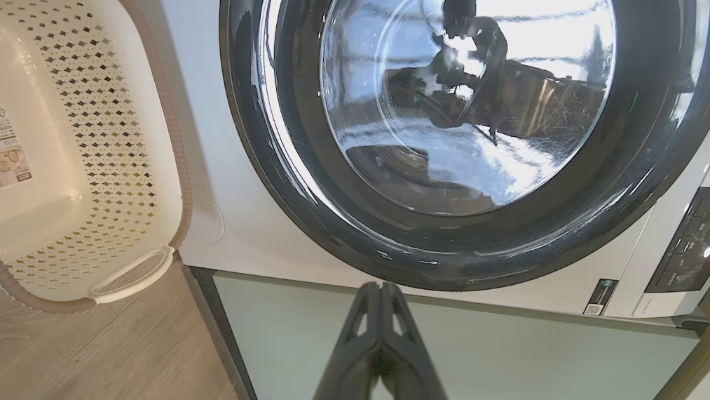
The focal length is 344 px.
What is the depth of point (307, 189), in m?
0.413
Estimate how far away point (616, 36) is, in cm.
30.5
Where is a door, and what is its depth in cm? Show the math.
Location: (635, 175)
Edge pixels: (243, 145), (700, 145)
Span in pixels = 700 - 243 = 457 px
Actual span ≈ 45.7 cm
Depth = focal length × actual span / span in pixels = 344 × 45.7 / 457 = 34.4 cm
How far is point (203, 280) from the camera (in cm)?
62.2
